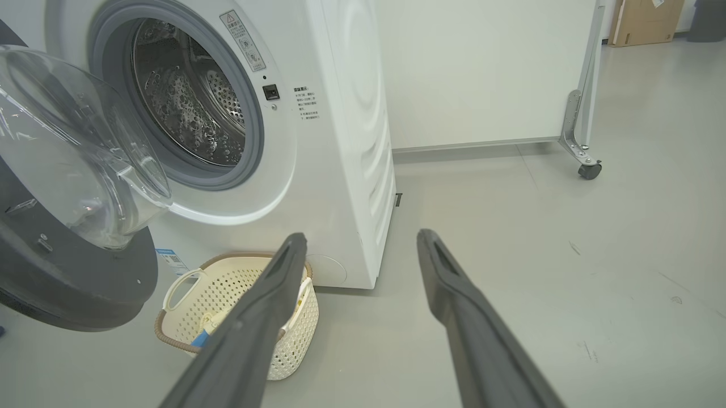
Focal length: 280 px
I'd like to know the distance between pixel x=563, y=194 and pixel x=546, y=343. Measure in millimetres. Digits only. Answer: 503
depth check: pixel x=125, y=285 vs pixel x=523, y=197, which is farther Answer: pixel x=523, y=197
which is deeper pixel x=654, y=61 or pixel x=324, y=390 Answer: pixel x=654, y=61
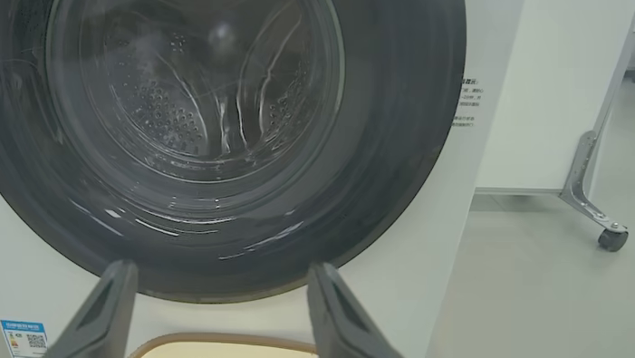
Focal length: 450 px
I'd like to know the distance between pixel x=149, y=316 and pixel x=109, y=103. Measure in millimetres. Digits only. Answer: 272
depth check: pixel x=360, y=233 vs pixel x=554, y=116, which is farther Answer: pixel x=554, y=116
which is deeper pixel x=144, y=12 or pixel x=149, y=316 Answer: pixel x=149, y=316
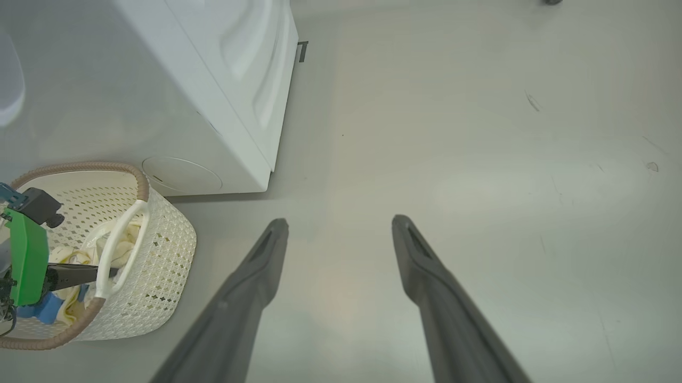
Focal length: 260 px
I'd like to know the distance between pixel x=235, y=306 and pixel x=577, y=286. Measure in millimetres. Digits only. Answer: 418
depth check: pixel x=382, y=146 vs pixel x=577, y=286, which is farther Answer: pixel x=382, y=146
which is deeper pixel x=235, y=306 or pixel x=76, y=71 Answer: pixel x=76, y=71
